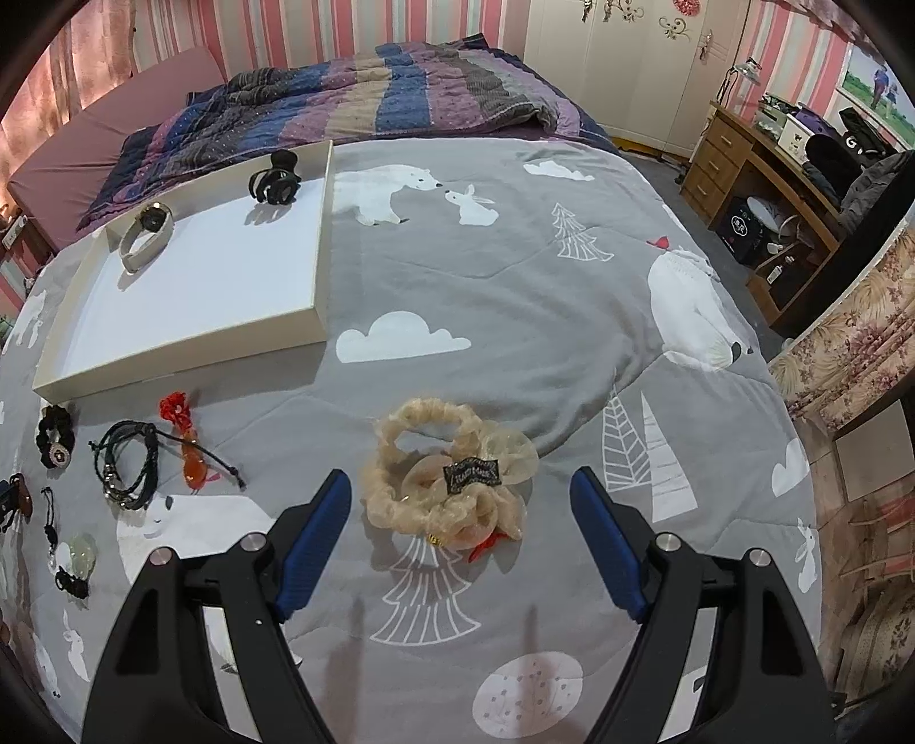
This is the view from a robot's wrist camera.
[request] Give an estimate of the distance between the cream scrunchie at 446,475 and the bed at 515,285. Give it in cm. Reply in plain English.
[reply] The estimated distance from the bed at 515,285 to the cream scrunchie at 446,475 is 14.1 cm.
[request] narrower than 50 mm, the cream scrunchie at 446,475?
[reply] Nope
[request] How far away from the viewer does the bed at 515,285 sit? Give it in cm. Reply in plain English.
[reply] The bed at 515,285 is at a depth of 23.8 cm.
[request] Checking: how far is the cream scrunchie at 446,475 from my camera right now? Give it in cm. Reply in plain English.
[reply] The cream scrunchie at 446,475 has a depth from the camera of 16.2 cm.
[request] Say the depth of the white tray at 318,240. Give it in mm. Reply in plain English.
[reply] The range from the camera to the white tray at 318,240 is 209 mm.
